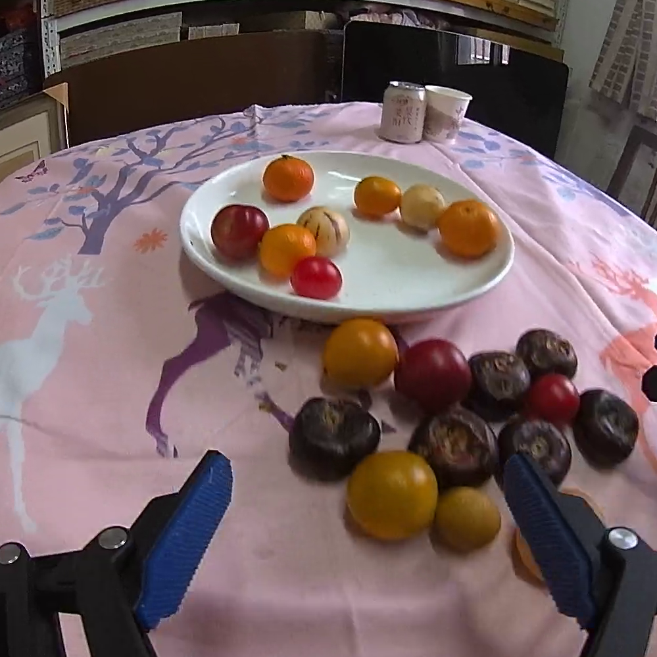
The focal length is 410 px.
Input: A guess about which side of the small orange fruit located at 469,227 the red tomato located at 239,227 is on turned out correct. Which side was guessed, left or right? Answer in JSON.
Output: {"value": "left"}
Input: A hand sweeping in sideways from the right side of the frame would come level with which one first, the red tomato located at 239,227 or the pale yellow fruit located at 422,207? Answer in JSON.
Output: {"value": "the pale yellow fruit"}
